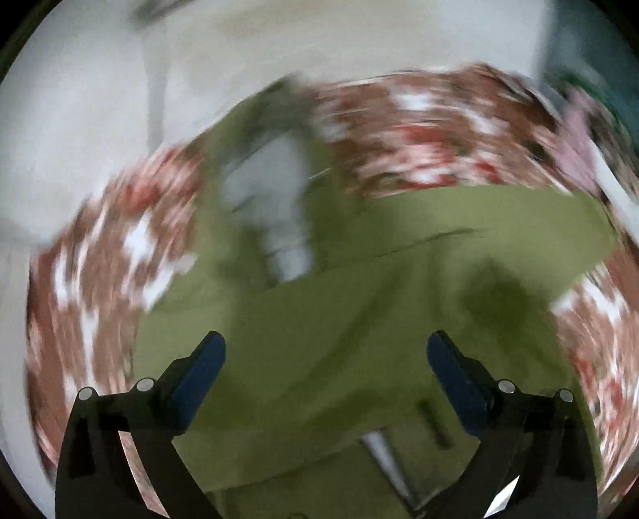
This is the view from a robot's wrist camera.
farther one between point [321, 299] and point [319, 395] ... point [321, 299]
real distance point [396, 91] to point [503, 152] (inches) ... 12
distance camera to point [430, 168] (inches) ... 18
